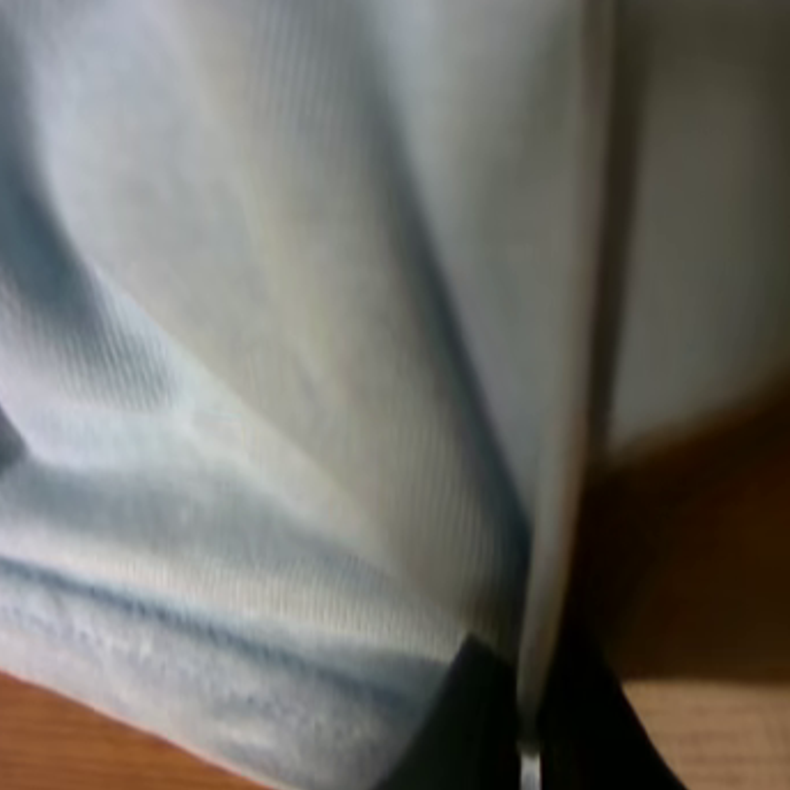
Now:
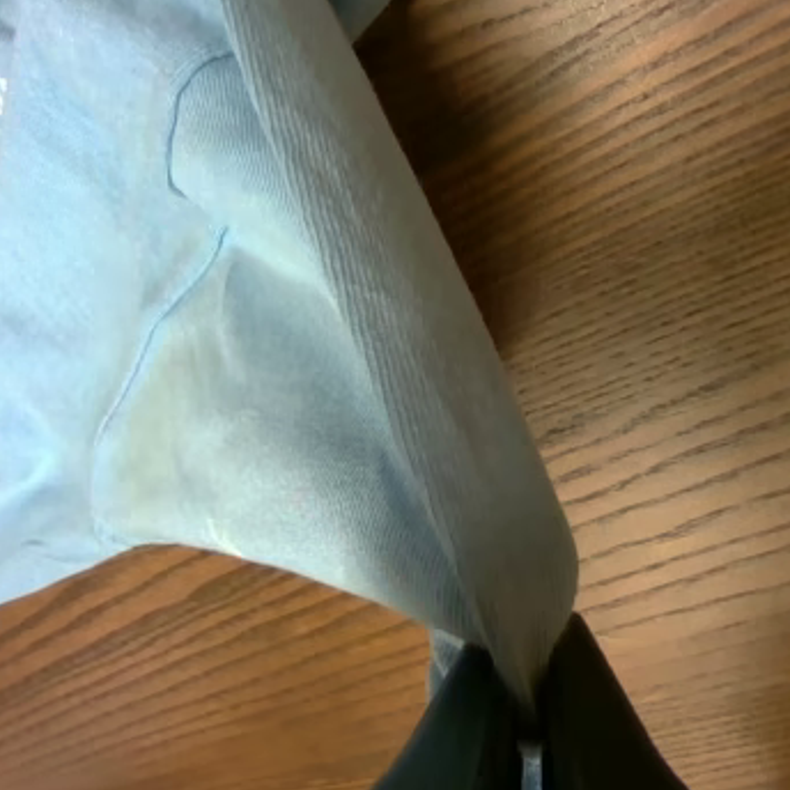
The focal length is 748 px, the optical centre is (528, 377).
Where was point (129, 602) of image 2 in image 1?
out of view
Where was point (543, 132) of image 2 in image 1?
out of view
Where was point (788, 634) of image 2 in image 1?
out of view
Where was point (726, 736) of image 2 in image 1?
out of view
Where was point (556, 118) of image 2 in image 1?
out of view
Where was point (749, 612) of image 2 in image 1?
out of view
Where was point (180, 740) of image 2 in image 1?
out of view
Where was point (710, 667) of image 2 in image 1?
out of view
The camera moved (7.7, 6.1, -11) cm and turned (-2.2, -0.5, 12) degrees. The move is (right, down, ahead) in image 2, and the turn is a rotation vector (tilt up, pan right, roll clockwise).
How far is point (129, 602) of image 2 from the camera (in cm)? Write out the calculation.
In image 1: out of view, so can't triangulate
Depth by eye ≈ 27.9 cm
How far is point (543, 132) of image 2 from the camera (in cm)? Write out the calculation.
In image 1: out of view, so can't triangulate
Depth by eye ≈ 17.9 cm
